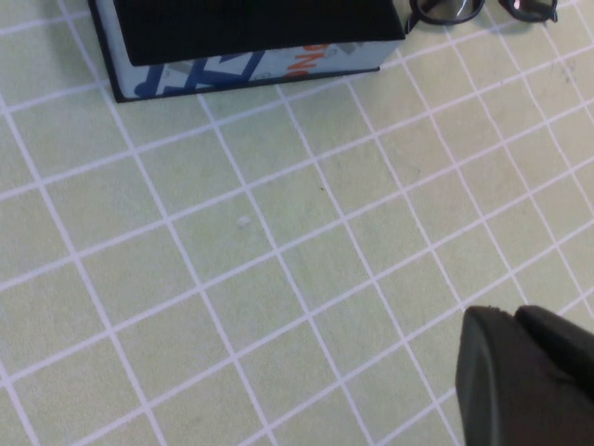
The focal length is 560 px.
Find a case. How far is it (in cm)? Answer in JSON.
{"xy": [251, 38], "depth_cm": 29.5}
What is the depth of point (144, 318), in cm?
27.7
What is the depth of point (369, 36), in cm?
32.5
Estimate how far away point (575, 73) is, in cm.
43.8
